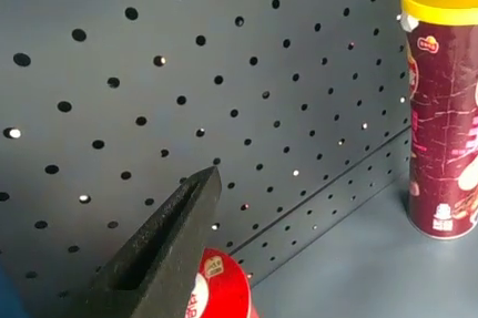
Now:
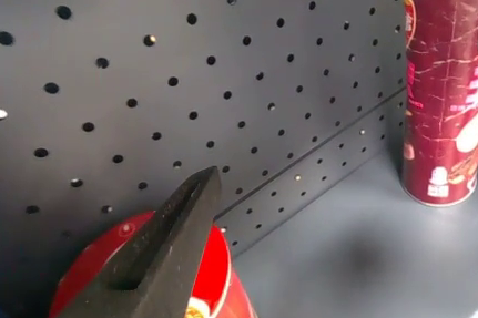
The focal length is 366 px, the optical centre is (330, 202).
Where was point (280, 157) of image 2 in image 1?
[293, 195]
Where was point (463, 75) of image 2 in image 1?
[462, 124]
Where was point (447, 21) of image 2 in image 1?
[446, 79]
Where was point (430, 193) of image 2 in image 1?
[436, 227]
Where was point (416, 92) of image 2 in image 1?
[420, 137]
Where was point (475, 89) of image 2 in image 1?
[474, 135]
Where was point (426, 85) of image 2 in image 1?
[429, 132]
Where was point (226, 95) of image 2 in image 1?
[247, 142]
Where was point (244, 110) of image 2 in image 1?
[262, 154]
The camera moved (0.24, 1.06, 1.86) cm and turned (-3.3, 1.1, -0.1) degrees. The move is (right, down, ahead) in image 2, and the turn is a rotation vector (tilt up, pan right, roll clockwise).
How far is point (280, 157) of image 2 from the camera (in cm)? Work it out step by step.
In image 1: (293, 195)
Lens distortion: small
Corrected for the turn = (293, 195) rotated by (3.3, -1.1, 0.1) degrees = (286, 174)
Disparity in y = 174 - 157 = 17 px
Pixels from centre = 174 - 202 = -28 px
Depth = (focal length * move down - pixels from centre * move ahead) / disparity = (366 * 1.06 - (-28) * 1.86) / 17 = (387.96 - (-52.08)) / 17 = 440.04 / 17 = 25.9 cm
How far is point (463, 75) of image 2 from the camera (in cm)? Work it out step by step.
In image 1: (462, 124)
Lens distortion: small
Corrected for the turn = (462, 124) rotated by (3.3, -1.1, 0.1) degrees = (456, 103)
Disparity in y = 103 - 75 = 28 px
Pixels from centre = 103 - 202 = -99 px
Depth = (focal length * move down - pixels from centre * move ahead) / disparity = (366 * 1.06 - (-99) * 1.86) / 28 = (387.96 - (-184.14)) / 28 = 572.1 / 28 = 20.4 cm
